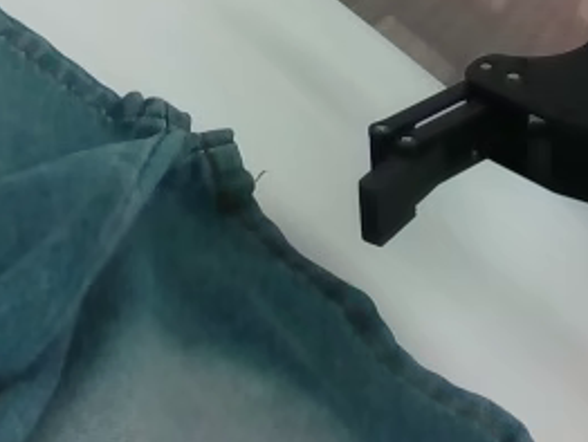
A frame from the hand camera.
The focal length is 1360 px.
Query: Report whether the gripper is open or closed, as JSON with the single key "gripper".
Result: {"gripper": "unclear"}
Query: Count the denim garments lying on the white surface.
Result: One
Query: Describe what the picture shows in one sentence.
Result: A black robotic gripper is held near a blue-green denim garment with stitched edges, which is spread on a white surface.
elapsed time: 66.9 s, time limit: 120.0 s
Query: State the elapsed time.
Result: 66.9 s
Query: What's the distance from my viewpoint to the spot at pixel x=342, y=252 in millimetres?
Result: 533
